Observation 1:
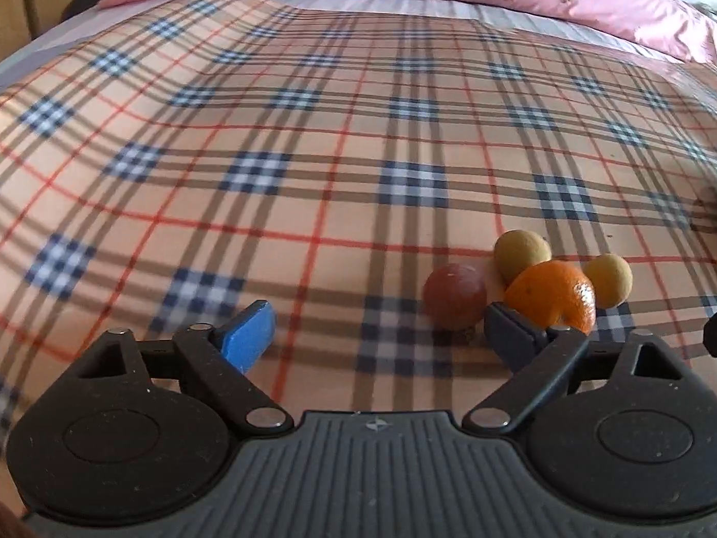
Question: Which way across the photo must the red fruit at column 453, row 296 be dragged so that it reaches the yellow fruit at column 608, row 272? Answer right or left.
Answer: right

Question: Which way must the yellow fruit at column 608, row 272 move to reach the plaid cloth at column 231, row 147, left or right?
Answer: left

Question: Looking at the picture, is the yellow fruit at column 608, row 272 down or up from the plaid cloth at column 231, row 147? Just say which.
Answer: down

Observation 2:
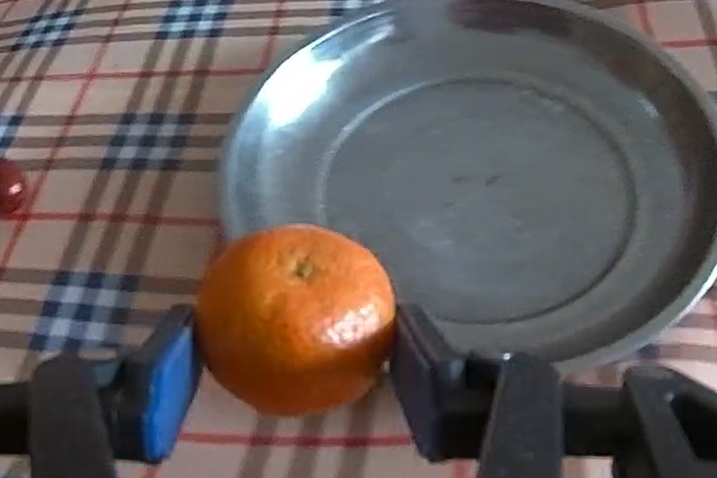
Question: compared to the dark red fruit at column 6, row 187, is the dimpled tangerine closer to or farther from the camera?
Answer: closer

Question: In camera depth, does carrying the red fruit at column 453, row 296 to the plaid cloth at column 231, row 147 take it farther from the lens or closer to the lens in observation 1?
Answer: farther

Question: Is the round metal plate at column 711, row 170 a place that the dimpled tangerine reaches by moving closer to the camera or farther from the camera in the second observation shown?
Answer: farther

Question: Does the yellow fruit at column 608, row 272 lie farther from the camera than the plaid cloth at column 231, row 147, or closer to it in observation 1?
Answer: closer

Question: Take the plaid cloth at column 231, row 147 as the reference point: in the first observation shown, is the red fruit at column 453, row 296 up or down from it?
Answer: down

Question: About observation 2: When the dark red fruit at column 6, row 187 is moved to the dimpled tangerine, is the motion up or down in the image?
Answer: down

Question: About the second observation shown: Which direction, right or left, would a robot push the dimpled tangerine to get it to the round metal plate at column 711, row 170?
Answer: right

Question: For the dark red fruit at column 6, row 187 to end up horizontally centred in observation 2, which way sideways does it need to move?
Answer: right

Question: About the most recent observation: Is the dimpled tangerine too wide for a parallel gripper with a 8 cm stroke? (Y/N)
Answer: N

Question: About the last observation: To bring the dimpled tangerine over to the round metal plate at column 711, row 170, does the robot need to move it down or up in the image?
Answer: up

